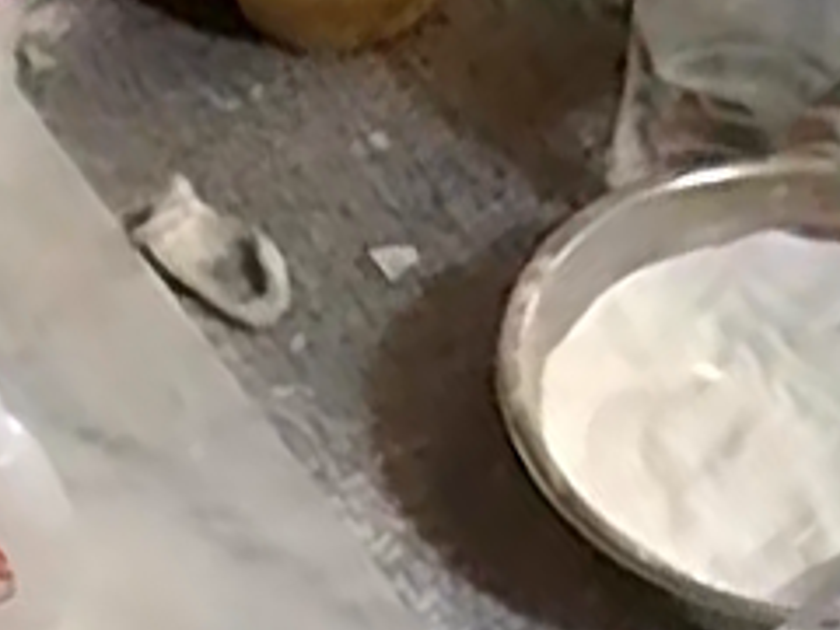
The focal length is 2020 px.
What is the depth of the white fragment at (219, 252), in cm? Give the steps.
Edges: (140, 206), (286, 312)
True span ~ 5.1 cm
Span in the image = sqrt((286 - 140)**2 + (312 - 206)**2) = 180 px
Distance = focal length * true span / span in the image = 2020 * 5.1 / 180 = 57.2 cm
